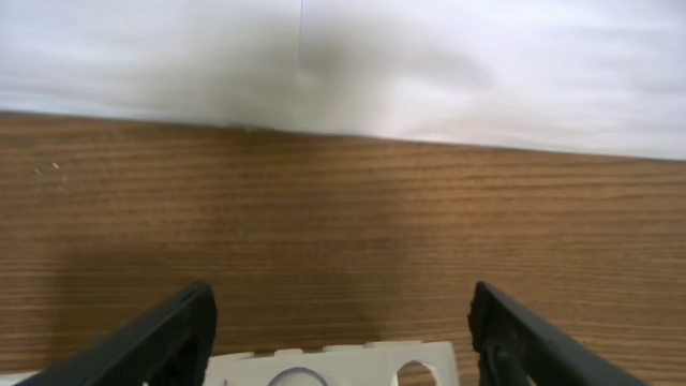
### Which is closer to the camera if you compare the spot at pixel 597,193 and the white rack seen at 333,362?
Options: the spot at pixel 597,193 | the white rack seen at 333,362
the white rack seen at 333,362

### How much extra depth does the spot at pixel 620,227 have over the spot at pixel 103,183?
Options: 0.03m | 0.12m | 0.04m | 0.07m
0.04m

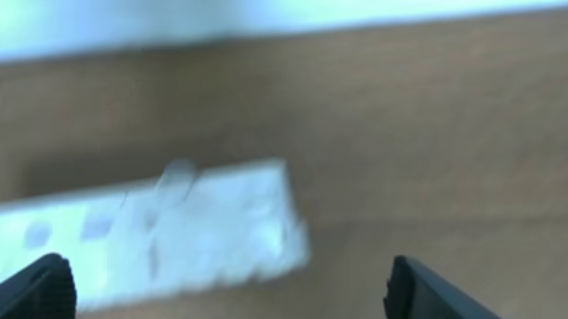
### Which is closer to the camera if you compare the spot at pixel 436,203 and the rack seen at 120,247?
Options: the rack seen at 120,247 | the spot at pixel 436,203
the rack seen at 120,247

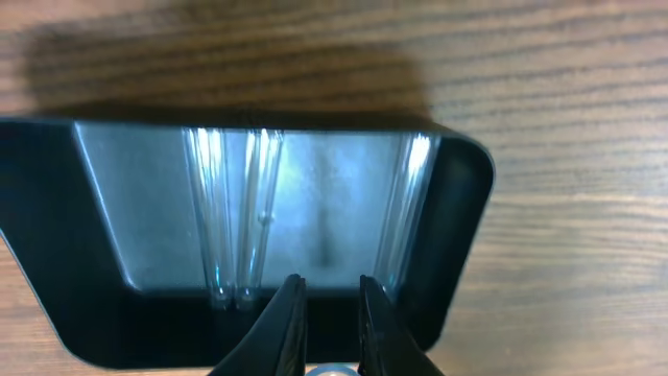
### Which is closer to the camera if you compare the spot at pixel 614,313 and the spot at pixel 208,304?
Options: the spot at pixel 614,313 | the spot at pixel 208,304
the spot at pixel 208,304

